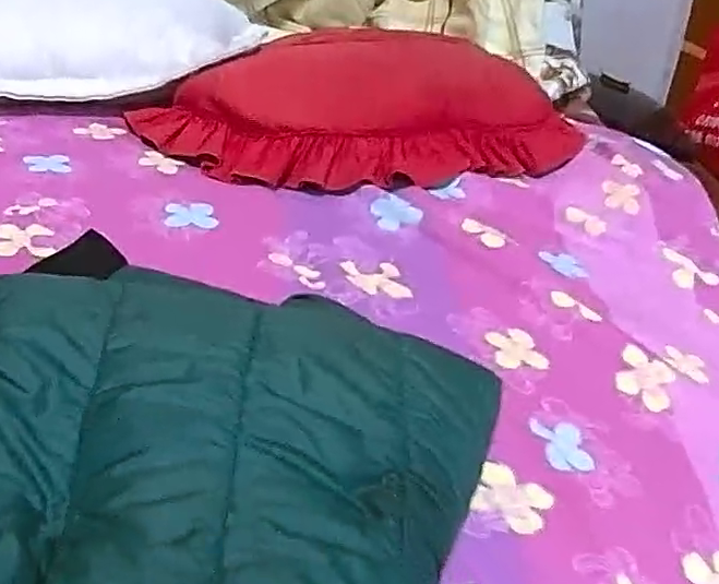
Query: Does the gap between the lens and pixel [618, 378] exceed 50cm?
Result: Nope.
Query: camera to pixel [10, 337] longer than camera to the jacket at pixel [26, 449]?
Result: Yep.
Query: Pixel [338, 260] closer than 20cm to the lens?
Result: Nope.
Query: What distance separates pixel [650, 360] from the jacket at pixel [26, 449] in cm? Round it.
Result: 35
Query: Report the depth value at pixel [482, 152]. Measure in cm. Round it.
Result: 59
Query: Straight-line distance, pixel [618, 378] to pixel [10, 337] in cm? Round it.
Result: 32
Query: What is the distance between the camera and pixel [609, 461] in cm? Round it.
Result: 32
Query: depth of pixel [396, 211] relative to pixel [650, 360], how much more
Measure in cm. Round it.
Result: 10
